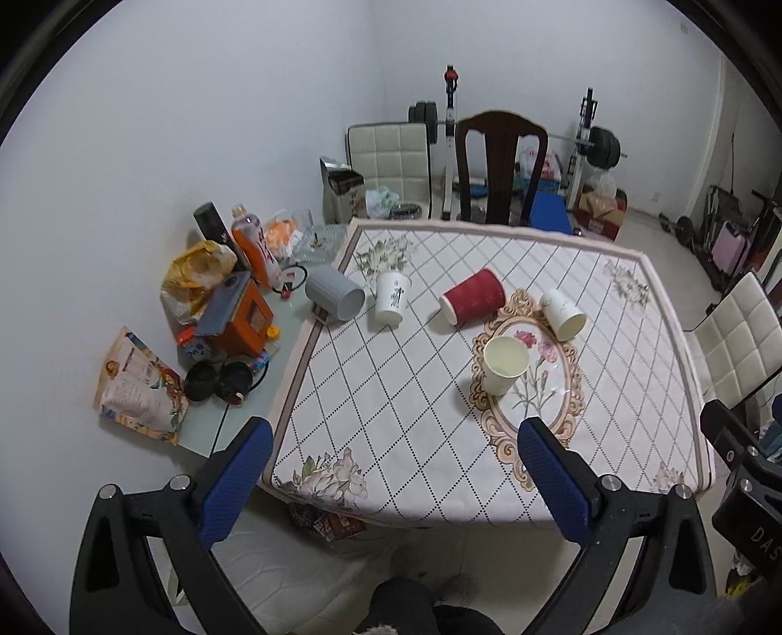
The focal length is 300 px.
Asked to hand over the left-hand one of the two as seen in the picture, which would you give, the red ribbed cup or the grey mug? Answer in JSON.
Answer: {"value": "the grey mug"}
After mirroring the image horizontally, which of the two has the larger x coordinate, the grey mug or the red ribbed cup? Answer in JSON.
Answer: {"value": "the grey mug"}
